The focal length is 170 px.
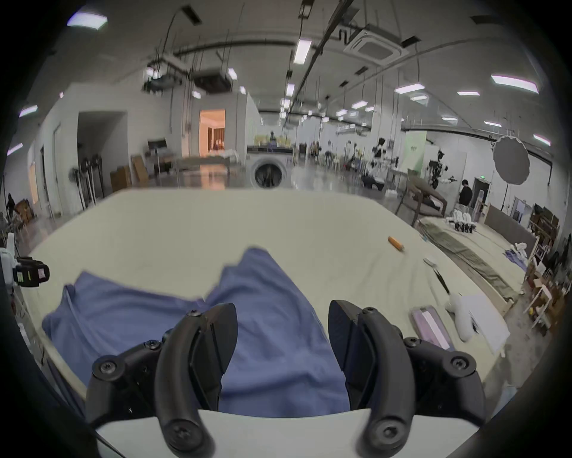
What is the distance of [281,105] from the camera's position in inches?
262.24

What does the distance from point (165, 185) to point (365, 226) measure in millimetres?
4690

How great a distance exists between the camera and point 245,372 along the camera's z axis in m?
0.18

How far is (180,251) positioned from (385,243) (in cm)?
67.8

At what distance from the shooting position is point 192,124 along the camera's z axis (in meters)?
5.38

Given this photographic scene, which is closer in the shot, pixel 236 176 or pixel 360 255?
pixel 360 255

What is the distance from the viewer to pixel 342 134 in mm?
7042

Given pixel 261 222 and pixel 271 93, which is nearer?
pixel 261 222

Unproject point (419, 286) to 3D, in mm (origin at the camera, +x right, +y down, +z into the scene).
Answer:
(364, 154, 352)

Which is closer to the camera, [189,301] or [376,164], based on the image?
[189,301]

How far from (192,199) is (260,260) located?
2.139 ft

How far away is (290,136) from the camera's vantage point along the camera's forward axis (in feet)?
22.98

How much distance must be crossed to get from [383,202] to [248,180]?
300.4cm

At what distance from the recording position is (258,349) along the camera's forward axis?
222 mm

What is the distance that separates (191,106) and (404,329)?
8.11m

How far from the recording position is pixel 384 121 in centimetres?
519.3

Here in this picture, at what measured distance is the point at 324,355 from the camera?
0.711 ft

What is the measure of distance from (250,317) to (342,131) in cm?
872.2

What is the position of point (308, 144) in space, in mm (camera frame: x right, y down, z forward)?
(1051, -3941, 7221)

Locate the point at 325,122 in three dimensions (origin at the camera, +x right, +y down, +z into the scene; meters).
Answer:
(1.853, -5.013, 6.790)

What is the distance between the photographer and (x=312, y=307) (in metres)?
0.30

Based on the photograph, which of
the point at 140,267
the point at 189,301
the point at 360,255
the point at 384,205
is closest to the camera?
the point at 189,301

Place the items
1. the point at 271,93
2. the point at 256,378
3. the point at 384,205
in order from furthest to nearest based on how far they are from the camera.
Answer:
the point at 271,93 → the point at 384,205 → the point at 256,378
